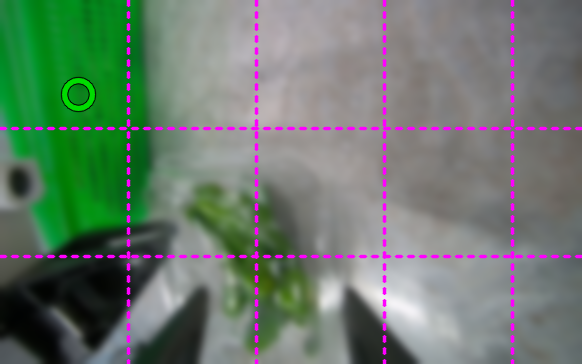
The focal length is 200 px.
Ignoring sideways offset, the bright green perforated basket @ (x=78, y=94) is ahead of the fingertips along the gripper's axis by 14.5 centimetres.
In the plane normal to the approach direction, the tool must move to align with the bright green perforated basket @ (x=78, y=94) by 19.3 centimetres left and 7.1 centimetres up.
